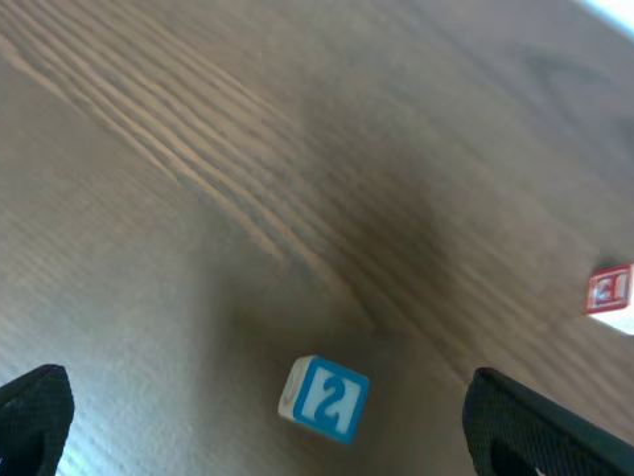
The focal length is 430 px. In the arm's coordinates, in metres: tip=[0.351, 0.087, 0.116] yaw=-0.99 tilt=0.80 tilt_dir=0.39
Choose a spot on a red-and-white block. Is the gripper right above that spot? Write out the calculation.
Red-and-white block: pixel (633, 295)
Spot straight below the gripper: (214, 387)
Gap right in the picture ≈ 0.232 m
Gap up in the picture ≈ 0.050 m
Picture right, in the arm's axes = (cos(yaw), sin(yaw)) = (cos(-0.99), sin(-0.99)) = (0.549, -0.836)
Picture up, in the arm's axes = (-sin(yaw), cos(yaw)) = (0.836, 0.549)
Move = gap right × picture right + gap up × picture up = 0.232 × (0.549, -0.836) + 0.050 × (0.836, 0.549) = (0.169, -0.167) m
Target = tip + move = (0.351, 0.087) + (0.169, -0.167) = (0.520, -0.080) m
Distance to move = √(0.169² + (-0.167)²) = 0.238 m
Lined up (within 0.02 m)? 0.238 ≥ 0.02, so no
